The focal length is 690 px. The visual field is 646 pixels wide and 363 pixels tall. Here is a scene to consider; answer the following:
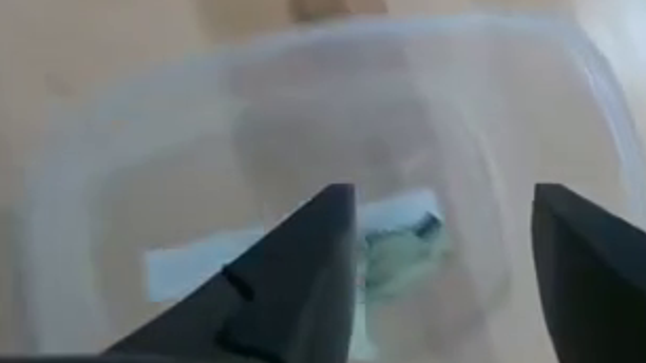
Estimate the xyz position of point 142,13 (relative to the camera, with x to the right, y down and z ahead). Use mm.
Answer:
(-45, -42, 175)

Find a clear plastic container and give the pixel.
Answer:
(294, 129)

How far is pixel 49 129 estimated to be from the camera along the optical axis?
165 millimetres

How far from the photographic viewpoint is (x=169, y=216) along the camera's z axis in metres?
0.17

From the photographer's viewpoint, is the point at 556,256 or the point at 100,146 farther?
the point at 100,146

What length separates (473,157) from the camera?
20.7 cm

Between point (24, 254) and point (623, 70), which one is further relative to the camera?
point (623, 70)

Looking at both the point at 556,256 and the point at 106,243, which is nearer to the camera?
the point at 556,256

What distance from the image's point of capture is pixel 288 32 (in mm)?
189

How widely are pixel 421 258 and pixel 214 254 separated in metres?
0.06

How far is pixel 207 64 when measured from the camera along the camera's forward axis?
18.0 centimetres

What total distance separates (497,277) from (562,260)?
11.8cm

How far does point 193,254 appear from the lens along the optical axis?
17.3cm

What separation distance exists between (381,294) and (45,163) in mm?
91

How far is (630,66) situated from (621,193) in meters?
0.05

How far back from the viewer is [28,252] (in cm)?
16.1

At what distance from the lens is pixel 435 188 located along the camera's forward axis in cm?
20.1

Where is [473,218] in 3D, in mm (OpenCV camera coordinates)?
(45, 11, 205)
